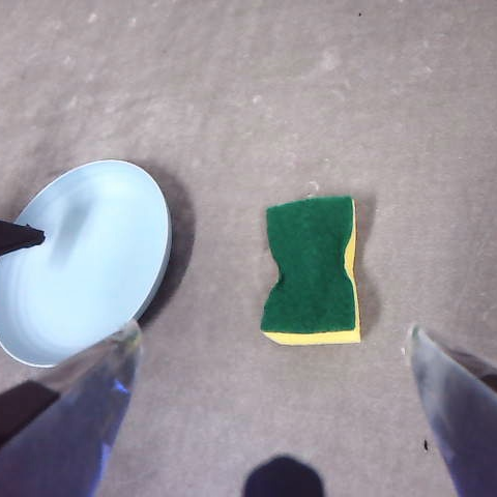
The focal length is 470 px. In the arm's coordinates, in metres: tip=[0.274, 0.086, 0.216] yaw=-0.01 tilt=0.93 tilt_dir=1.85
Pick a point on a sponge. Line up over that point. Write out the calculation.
Sponge: at (311, 308)
Where the gripper would land: (390, 445)
Offset right in the image ≈ -0.038 m
Offset up in the image ≈ 0.082 m
Image right, in the arm's axes = (cos(yaw), sin(yaw)) = (cos(-0.01), sin(-0.01)) = (1.000, -0.010)
Image up, in the arm's axes = (-sin(yaw), cos(yaw)) = (0.010, 1.000)
Move = offset right × image right + offset up × image up = -0.038 × (1.000, -0.010) + 0.082 × (0.010, 1.000) = (-0.037, 0.082) m
Target = tip + move = (0.274, 0.086) + (-0.037, 0.082) = (0.237, 0.168) m
Length of the move = √((-0.037)² + 0.082²) = 0.090 m
Lined up already (within 0.02 m)? 0.090 ≥ 0.02, so no
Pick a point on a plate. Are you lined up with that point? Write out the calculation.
Plate: at (64, 292)
Where the gripper would land: (390, 445)
Offset right in the image ≈ -0.289 m
Offset up in the image ≈ 0.143 m
Image right, in the arm's axes = (cos(yaw), sin(yaw)) = (cos(-0.01), sin(-0.01)) = (1.000, -0.010)
Image up, in the arm's axes = (-sin(yaw), cos(yaw)) = (0.010, 1.000)
Move = offset right × image right + offset up × image up = -0.289 × (1.000, -0.010) + 0.143 × (0.010, 1.000) = (-0.288, 0.146) m
Target = tip + move = (0.274, 0.086) + (-0.288, 0.146) = (-0.014, 0.232) m
Length of the move = √((-0.288)² + 0.146²) = 0.323 m
Lined up (within 0.02 m)? 0.323 ≥ 0.02, so no
